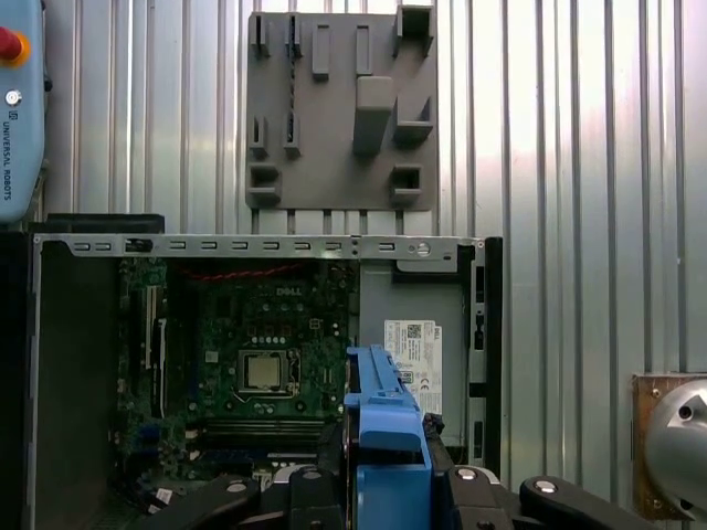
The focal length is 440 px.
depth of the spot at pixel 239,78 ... 48.4 cm
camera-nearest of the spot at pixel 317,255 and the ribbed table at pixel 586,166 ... the spot at pixel 317,255
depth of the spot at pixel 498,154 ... 48.7 cm
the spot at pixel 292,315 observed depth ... 46.1 cm
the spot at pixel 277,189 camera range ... 46.4 cm
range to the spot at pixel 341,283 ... 46.4 cm
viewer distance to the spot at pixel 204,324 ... 46.2 cm
